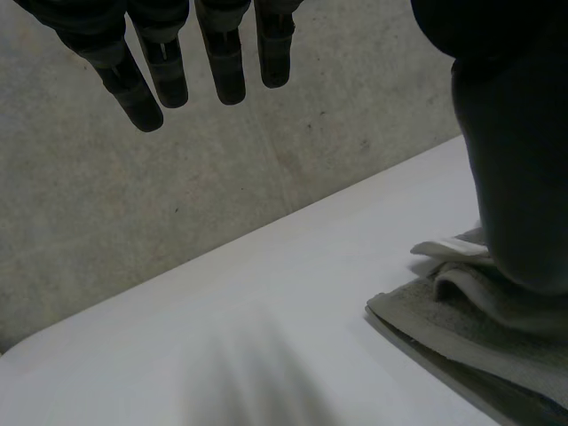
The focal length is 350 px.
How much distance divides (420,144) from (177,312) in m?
0.65

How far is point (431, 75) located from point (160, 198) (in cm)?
65.8

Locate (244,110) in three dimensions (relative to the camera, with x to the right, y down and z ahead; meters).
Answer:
(-0.077, -0.202, 0.667)

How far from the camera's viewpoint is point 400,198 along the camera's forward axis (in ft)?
1.95

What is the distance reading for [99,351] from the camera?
0.46 meters

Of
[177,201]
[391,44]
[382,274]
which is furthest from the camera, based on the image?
[391,44]

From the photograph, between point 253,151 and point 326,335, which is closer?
point 326,335

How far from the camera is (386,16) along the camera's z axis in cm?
73.6

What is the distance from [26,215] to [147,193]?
0.636 ft

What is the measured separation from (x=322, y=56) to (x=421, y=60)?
24.7cm

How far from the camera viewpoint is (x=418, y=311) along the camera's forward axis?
11.65 inches

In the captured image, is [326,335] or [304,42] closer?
[326,335]

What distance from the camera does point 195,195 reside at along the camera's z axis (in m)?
0.66

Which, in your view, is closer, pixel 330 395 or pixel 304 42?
pixel 330 395

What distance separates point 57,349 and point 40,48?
46.6 centimetres

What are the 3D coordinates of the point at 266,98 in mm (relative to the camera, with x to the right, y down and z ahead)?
(-35, -228, 678)

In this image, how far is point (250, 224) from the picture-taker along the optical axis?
706 millimetres

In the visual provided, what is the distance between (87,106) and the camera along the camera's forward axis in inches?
22.74

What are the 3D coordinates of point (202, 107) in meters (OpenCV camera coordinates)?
(-0.151, -0.199, 0.640)

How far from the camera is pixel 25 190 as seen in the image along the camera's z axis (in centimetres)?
56.7

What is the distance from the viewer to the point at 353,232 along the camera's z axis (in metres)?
0.53

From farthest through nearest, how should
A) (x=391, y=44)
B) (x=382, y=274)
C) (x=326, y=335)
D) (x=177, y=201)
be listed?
(x=391, y=44) > (x=177, y=201) > (x=382, y=274) > (x=326, y=335)

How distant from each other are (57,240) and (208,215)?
0.26 meters
